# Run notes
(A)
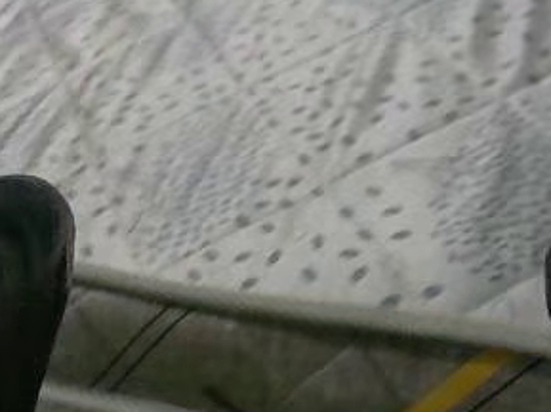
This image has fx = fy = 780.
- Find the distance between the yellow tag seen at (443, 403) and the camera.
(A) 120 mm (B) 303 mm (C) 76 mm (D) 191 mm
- (B)
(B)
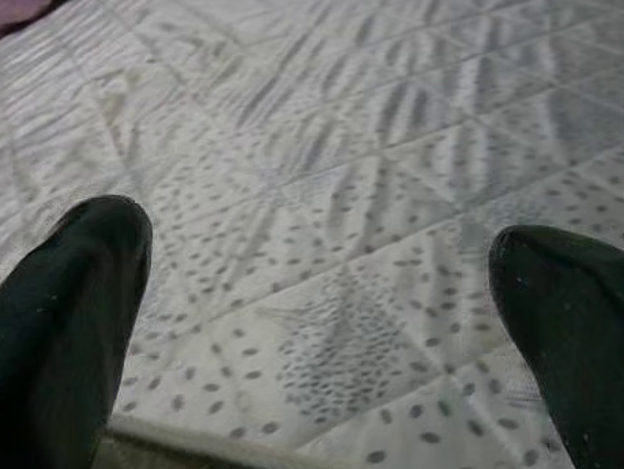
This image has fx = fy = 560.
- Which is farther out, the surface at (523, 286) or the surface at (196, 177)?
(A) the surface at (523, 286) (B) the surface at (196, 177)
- (B)
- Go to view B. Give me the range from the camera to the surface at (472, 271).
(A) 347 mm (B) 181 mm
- (A)
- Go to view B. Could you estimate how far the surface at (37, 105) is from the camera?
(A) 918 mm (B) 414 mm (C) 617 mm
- (C)
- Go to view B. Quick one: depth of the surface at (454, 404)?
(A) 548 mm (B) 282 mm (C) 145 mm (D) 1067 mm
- (B)
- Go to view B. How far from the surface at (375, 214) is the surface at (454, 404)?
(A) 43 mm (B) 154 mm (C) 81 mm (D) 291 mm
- (B)
